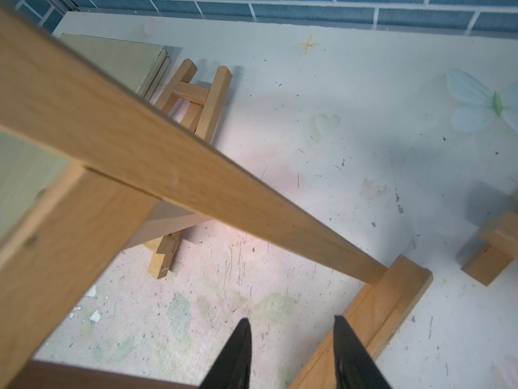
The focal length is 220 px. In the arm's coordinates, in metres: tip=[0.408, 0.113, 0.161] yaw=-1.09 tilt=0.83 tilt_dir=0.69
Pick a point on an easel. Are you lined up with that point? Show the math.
Easel: pixel (42, 96)
Spot straight below the gripper: (317, 304)
Gap right in the image ~ -0.028 m
Gap up in the image ~ 0.045 m
Image right, in the arm's axes = (cos(yaw), sin(yaw)) = (cos(-1.09), sin(-1.09)) = (0.462, -0.887)
Image up, in the arm's axes = (-sin(yaw), cos(yaw)) = (0.887, 0.462)
Move = gap right * image right + gap up * image up = -0.028 * (0.462, -0.887) + 0.045 * (0.887, 0.462) = (0.027, 0.046) m
New position = tip + move = (0.408, 0.113) + (0.027, 0.046) = (0.435, 0.159) m
Distance to move = sqrt(0.027**2 + 0.046**2) = 0.053 m
Lined up (within 0.02 m)? 0.053 >= 0.02, so no
